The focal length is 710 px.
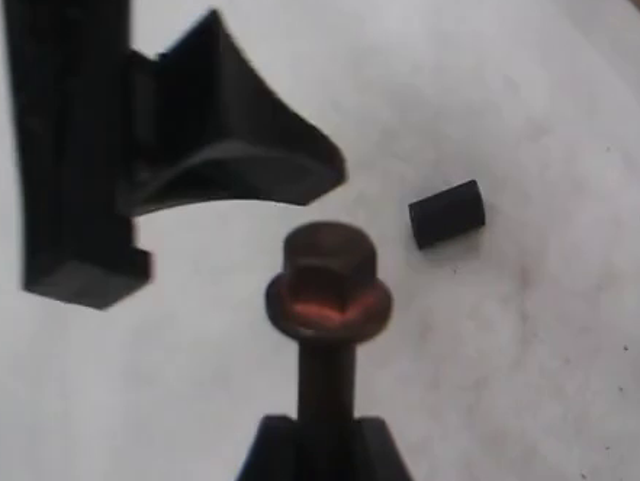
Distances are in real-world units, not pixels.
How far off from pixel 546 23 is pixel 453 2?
0.05 metres

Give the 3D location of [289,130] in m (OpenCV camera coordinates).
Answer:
(-0.008, -0.028, 0.182)

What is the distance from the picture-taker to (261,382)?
317 mm

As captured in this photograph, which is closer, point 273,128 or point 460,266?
point 273,128

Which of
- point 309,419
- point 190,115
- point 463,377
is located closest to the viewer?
point 309,419

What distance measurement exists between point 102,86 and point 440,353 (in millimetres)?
208

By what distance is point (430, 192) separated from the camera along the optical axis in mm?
325

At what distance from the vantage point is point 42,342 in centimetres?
34.6

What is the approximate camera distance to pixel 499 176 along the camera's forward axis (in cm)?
32.1

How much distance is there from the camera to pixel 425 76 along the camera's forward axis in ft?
1.11

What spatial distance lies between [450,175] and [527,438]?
11.9 centimetres

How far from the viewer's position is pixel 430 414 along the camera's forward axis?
0.975ft

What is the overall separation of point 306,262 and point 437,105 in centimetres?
25.7

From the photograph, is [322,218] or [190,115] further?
[322,218]

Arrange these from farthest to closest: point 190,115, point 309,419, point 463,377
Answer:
point 463,377, point 190,115, point 309,419

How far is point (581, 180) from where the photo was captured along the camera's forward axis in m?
0.31

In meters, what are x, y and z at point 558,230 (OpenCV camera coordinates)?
(0.104, -0.004, 0.309)

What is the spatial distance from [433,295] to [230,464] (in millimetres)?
114

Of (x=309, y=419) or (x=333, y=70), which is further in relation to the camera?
(x=333, y=70)

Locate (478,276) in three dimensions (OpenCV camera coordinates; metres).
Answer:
(0.069, 0.016, 0.310)

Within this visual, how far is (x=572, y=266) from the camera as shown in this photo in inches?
11.93

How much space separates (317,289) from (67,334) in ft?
0.91

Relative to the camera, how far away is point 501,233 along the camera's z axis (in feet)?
1.03
